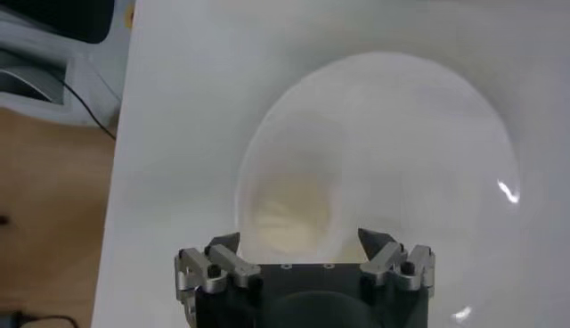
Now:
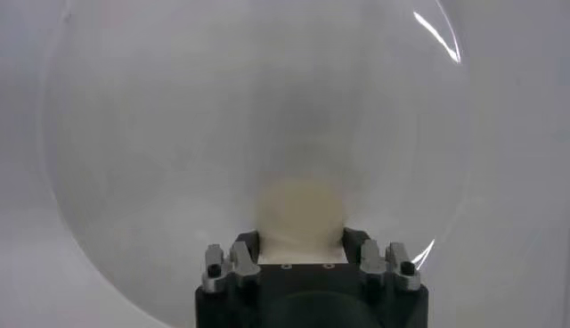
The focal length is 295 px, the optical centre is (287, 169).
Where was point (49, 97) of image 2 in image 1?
[247, 162]
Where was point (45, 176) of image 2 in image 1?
[226, 208]
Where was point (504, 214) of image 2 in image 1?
[528, 288]
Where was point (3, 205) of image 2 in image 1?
[199, 222]
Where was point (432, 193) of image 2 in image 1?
[474, 262]
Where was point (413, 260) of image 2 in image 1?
[453, 309]
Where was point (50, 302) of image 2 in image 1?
hidden
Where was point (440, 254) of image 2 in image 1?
[473, 308]
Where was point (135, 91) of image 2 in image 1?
[294, 163]
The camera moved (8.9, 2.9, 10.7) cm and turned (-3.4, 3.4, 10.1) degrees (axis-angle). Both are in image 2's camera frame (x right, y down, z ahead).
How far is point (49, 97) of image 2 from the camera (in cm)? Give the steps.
In image 1: (247, 162)
Lens distortion: small
With the camera's turn undone = (247, 162) rotated by (3.4, -3.4, -10.1) degrees = (227, 153)
Disparity in x = 227 - 49 = 178 px
Pixels from centre = 227 - 287 = -60 px
Depth = (focal length * move right - pixels from centre * move ahead) / disparity = (295 * 8.9 - (-60) * 10.7) / 178 = (2625.5 - (-642)) / 178 = 3267.5 / 178 = 18.4 cm
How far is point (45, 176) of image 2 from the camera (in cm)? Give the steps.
In image 1: (226, 208)
Lens distortion: small
With the camera's turn undone = (226, 208) rotated by (3.4, -3.4, -10.1) degrees = (214, 202)
Disparity in x = 214 - 45 = 169 px
Pixels from centre = 214 - 287 = -73 px
Depth = (focal length * move right - pixels from centre * move ahead) / disparity = (295 * 8.9 - (-73) * 10.7) / 169 = (2625.5 - (-781.1)) / 169 = 3406.6 / 169 = 20.2 cm
